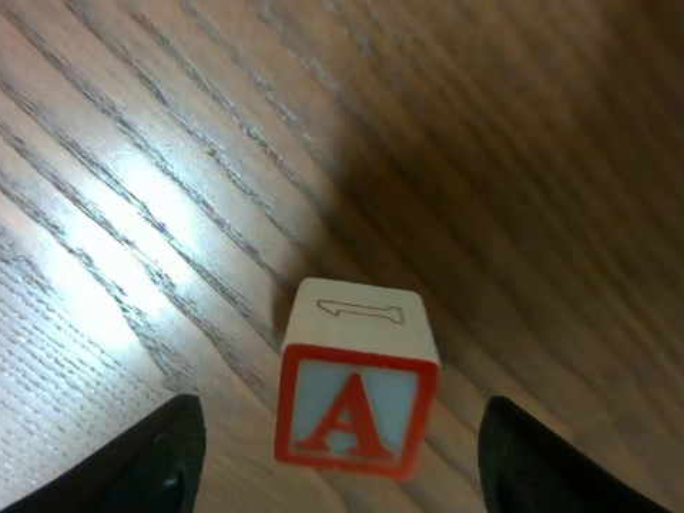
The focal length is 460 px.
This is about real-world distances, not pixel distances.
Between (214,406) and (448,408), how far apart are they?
2.55 inches

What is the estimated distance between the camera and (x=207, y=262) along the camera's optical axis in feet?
0.371

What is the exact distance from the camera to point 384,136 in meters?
0.101

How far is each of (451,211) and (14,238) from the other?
0.348 feet

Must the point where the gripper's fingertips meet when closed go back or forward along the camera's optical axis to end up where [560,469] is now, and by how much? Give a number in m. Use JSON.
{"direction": "back", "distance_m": 0.031}

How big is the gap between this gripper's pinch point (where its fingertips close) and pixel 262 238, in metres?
0.044

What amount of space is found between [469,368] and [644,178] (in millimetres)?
61

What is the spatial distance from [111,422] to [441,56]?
0.426 ft

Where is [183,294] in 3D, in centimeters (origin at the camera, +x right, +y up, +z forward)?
(-4.0, -1.0, 11.6)

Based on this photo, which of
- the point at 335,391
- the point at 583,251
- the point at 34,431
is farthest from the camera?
the point at 34,431

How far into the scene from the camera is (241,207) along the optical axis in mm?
108

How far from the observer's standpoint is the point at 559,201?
106 mm

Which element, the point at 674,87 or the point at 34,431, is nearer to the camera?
the point at 674,87

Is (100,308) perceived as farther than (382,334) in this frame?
Yes

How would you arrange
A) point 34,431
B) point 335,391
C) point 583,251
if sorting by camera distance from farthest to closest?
point 34,431 > point 583,251 > point 335,391

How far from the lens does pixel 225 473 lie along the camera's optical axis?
5.41 inches

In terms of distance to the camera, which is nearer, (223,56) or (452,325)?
(223,56)

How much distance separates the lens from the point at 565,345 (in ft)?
0.391

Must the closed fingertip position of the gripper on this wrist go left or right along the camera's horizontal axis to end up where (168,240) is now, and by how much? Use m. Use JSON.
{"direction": "left", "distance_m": 0.040}

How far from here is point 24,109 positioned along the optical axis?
0.331 feet

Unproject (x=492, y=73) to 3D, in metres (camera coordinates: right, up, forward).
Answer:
(0.031, 0.038, 0.096)

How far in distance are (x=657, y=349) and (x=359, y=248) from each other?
0.082 metres

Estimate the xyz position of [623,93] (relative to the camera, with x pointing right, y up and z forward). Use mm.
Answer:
(59, 34, 97)

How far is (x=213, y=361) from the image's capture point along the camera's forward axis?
12.3 cm

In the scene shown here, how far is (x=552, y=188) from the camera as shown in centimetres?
10.5

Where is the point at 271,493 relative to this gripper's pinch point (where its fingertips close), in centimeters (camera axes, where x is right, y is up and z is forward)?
(-1.9, -3.9, 4.5)
